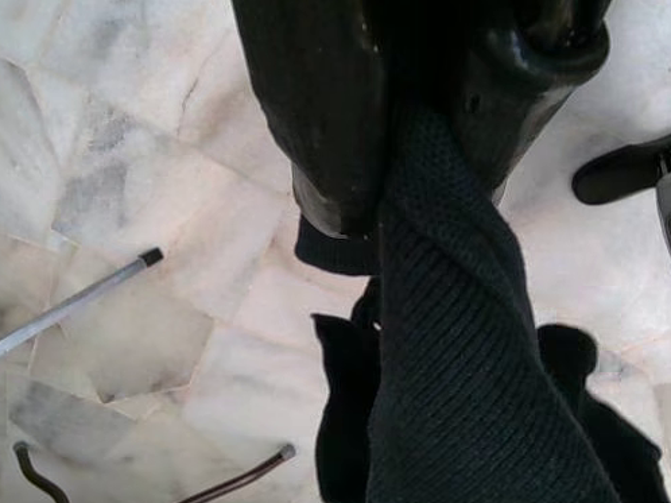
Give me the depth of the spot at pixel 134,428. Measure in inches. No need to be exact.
44 in
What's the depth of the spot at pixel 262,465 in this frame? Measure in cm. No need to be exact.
102 cm
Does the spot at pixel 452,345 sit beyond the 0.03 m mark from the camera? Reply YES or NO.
YES
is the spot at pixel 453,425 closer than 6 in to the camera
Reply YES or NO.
YES
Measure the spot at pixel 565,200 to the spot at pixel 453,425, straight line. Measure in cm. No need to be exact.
77 cm
